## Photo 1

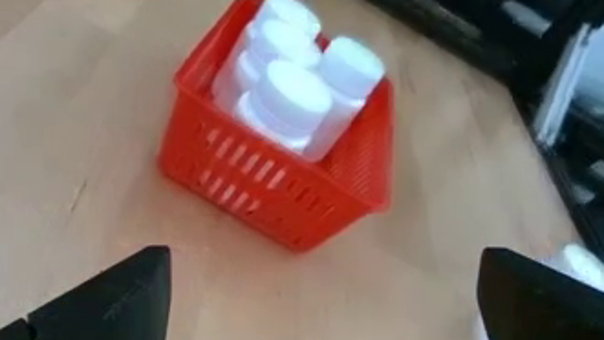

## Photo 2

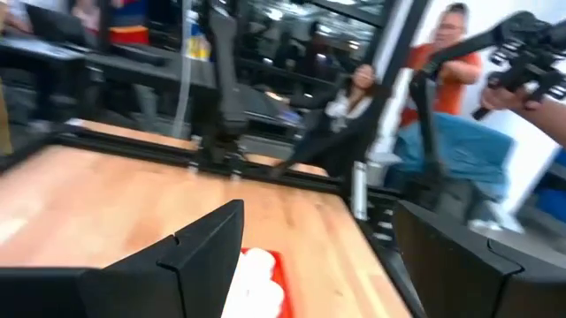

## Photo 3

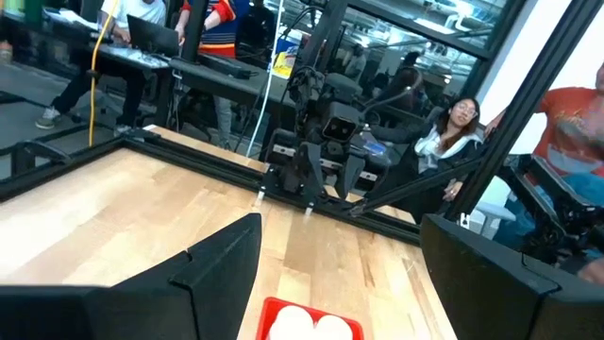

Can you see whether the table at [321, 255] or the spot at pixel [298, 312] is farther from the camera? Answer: table at [321, 255]
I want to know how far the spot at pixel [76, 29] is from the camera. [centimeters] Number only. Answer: 173.2
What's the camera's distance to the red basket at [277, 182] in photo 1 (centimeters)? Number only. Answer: 28.2
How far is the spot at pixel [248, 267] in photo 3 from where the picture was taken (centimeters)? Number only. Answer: 9.2
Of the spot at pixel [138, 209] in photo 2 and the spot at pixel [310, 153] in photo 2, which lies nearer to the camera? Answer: spot at pixel [138, 209] in photo 2
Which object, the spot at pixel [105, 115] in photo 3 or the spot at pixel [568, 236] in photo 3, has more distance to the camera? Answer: spot at pixel [105, 115] in photo 3
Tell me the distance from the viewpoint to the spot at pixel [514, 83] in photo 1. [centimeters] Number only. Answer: 78.8
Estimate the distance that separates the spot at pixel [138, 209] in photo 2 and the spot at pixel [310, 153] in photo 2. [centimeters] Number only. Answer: 43.2
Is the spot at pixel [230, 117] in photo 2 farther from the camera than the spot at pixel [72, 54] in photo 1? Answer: Yep.
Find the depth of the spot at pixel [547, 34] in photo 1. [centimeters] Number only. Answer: 75.9
